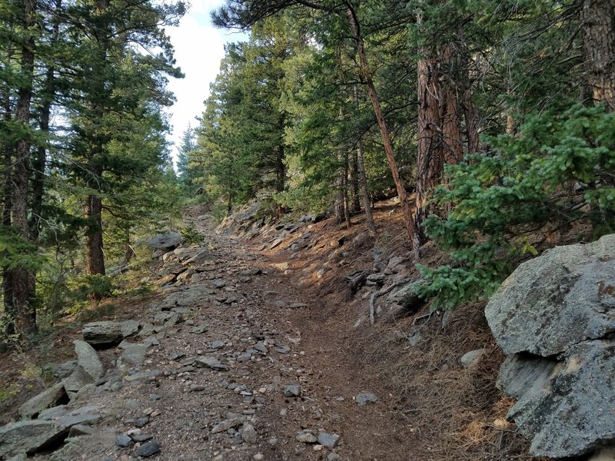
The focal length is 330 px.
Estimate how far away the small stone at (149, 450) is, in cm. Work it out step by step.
Opposite edges: (135, 452), (160, 445)
Physical size: about 29.4 cm
Apparent size = sqrt((160 - 135)^2 + (452 - 445)^2) = 26 px
Distance from the camera = focal length * physical size / apparent size = 330 * 29.4 / 26 = 373.2 cm
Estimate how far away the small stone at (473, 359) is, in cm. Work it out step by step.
Opposite edges: (461, 363), (484, 351)
Physical size: about 36.3 cm
Apparent size = sqrt((484 - 461)^2 + (363 - 351)^2) = 26 px
Distance from the camera = focal length * physical size / apparent size = 330 * 36.3 / 26 = 460.7 cm
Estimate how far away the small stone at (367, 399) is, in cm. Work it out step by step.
Opposite edges: (355, 400), (376, 396)
Physical size: about 33.0 cm
Apparent size = sqrt((376 - 355)^2 + (400 - 396)^2) = 21 px
Distance from the camera = focal length * physical size / apparent size = 330 * 33.0 / 21 = 518.6 cm
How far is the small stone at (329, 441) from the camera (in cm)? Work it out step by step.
Opposite edges: (317, 440), (339, 440)
Physical size: about 27.6 cm
Apparent size = 339 - 317 = 22 px
Distance from the camera = focal length * physical size / apparent size = 330 * 27.6 / 22 = 414.0 cm
